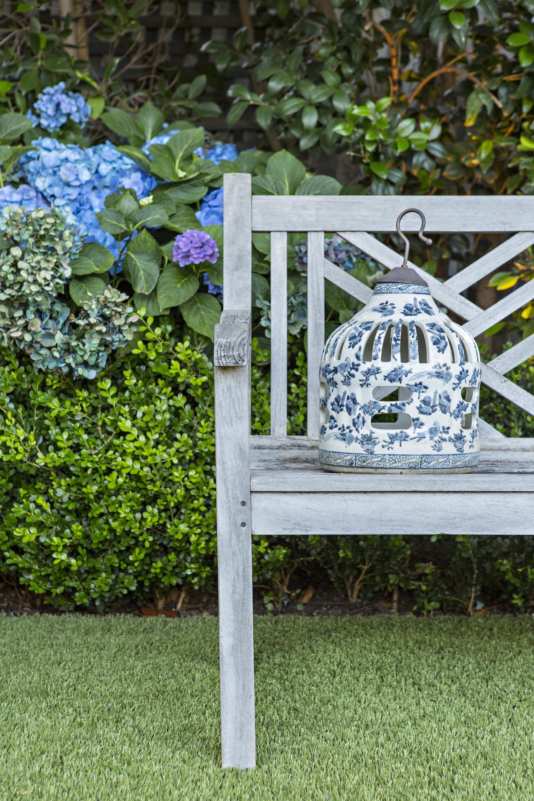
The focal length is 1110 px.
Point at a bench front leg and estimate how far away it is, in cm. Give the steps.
Pixel: (233, 539)
Opposite edges: (230, 312), (236, 767)
Size in pixels = √((236 - 230)² + (767 - 312)²) = 455 px
Physical size ≈ 62.7 cm
Distance = focal length · physical size / size in pixels = 1110 · 62.7 / 455 = 153.0 cm
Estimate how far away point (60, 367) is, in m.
2.053
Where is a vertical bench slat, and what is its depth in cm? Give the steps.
Pixel: (279, 333)
Opposite edges: (277, 231), (279, 436)
Size in pixels = √((279 - 277)² + (436 - 231)²) = 205 px
Physical size ≈ 36.4 cm
Distance = focal length · physical size / size in pixels = 1110 · 36.4 / 205 = 197.1 cm
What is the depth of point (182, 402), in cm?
210.3
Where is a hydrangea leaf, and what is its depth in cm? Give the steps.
Pixel: (142, 263)
Opposite edges: (142, 293), (143, 228)
Size in pixels = √((143 - 142)² + (293 - 228)²) = 65 px
Physical size ≈ 12.3 cm
Distance = focal length · physical size / size in pixels = 1110 · 12.3 / 65 = 210.0 cm
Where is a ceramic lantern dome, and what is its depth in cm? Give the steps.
Pixel: (400, 384)
Opposite edges: (395, 471), (410, 209)
Size in pixels = √((410 - 395)² + (471 - 209)²) = 262 px
Physical size ≈ 37.2 cm
Distance = focal length · physical size / size in pixels = 1110 · 37.2 / 262 = 157.6 cm
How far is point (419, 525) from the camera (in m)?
1.537
